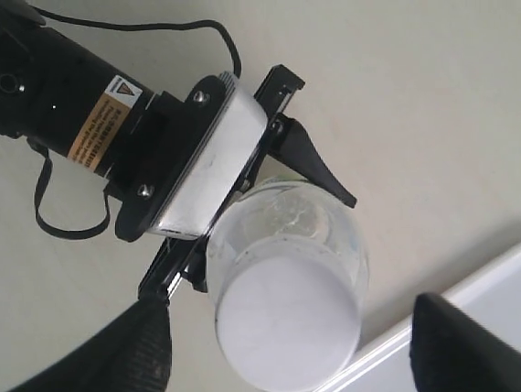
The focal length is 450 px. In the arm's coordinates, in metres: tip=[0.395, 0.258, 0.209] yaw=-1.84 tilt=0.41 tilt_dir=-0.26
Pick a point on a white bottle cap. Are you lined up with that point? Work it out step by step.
White bottle cap: pixel (286, 323)
Where the gripper would land: (293, 329)
Gap right in the image ≈ -0.003 m
Gap up in the image ≈ 0.002 m
Image right, in the arm's axes = (cos(yaw), sin(yaw)) = (cos(-1.84), sin(-1.84)) = (-0.266, -0.964)
Image up, in the arm's axes = (-sin(yaw), cos(yaw)) = (0.964, -0.266)
Move = gap right × image right + gap up × image up = -0.003 × (-0.266, -0.964) + 0.002 × (0.964, -0.266) = (0.003, 0.002) m
Target = tip + move = (0.395, 0.258) + (0.003, 0.002) = (0.398, 0.260) m
Distance to move = √(0.003² + 0.002²) = 0.004 m
Lined up (within 0.02 m)? 0.004 < 0.02, so yes
